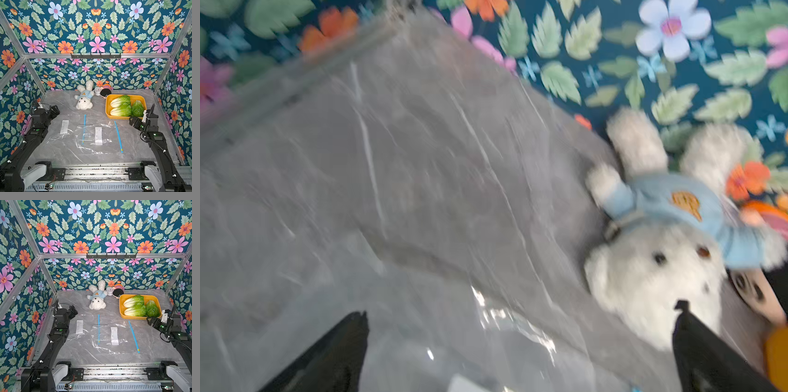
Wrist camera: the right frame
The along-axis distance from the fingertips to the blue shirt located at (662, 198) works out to 246 mm.
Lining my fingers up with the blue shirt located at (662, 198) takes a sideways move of 166 mm right.
